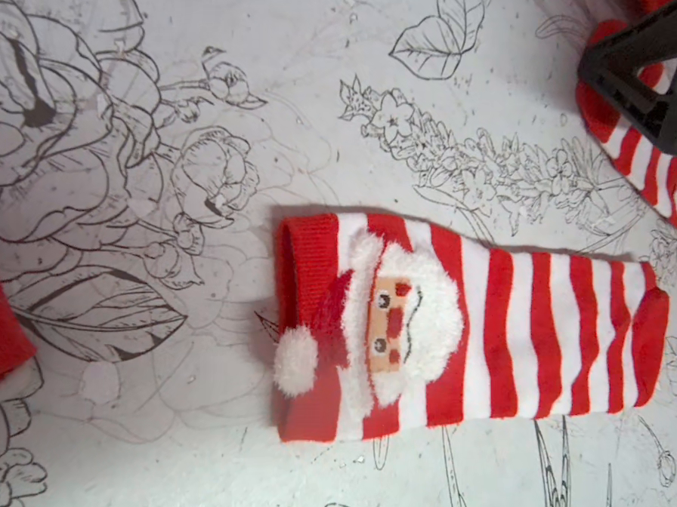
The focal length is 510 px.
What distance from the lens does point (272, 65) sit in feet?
0.62

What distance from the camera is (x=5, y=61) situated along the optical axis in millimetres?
148

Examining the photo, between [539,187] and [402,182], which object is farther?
[539,187]

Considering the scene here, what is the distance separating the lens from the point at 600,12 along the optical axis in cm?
29.4

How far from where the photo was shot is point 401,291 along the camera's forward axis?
203mm

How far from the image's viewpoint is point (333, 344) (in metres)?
0.19

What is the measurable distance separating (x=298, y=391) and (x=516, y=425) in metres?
0.12

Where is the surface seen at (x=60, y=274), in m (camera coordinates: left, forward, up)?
(0.081, 0.149, -0.006)

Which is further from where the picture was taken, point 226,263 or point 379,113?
point 379,113

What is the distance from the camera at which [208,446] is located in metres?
0.17

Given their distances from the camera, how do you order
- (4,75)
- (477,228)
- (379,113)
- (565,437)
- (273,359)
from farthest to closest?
1. (565,437)
2. (477,228)
3. (379,113)
4. (273,359)
5. (4,75)

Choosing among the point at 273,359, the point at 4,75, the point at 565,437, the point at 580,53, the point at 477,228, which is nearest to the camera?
the point at 4,75

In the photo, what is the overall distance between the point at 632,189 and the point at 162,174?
0.27 metres

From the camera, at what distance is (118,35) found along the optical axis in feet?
0.54

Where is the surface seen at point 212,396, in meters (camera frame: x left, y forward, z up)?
(0.042, 0.168, -0.045)

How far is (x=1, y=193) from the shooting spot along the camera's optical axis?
144 millimetres

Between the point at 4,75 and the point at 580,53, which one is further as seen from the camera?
the point at 580,53

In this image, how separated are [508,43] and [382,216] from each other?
11.5 centimetres

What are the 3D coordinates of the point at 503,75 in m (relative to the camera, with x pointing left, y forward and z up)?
(-0.079, 0.250, 0.079)

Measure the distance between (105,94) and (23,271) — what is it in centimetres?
5.5

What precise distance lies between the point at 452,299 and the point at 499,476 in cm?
8.6

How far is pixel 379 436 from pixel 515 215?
0.12m

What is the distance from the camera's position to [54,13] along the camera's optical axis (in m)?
0.15
